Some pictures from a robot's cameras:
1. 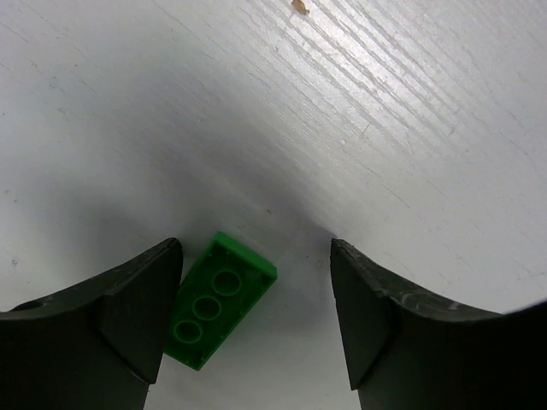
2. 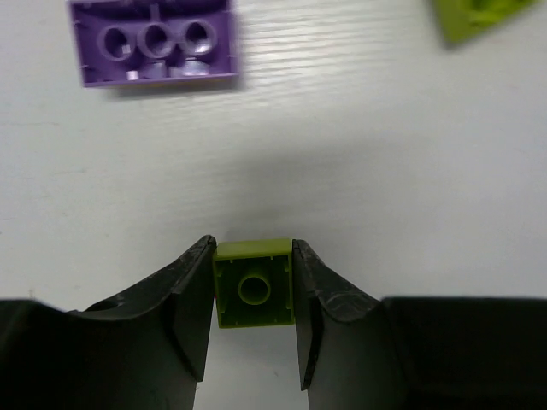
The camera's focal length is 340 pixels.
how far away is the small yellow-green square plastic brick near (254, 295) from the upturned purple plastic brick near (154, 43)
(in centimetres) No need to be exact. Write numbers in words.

eleven centimetres

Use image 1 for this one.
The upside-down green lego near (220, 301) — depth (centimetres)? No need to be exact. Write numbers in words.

fifteen centimetres

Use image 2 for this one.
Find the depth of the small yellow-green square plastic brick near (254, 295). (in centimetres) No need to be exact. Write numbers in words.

thirteen centimetres

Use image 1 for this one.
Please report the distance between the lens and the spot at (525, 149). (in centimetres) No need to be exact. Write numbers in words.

fourteen centimetres

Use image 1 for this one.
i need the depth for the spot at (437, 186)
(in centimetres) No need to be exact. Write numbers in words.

fourteen centimetres

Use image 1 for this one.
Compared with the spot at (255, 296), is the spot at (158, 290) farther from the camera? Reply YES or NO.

NO

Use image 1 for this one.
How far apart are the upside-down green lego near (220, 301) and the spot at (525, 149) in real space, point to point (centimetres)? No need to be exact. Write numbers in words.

fourteen centimetres

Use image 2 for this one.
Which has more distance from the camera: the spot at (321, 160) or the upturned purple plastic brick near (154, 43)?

the spot at (321, 160)

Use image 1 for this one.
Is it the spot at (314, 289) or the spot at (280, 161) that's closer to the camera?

the spot at (280, 161)

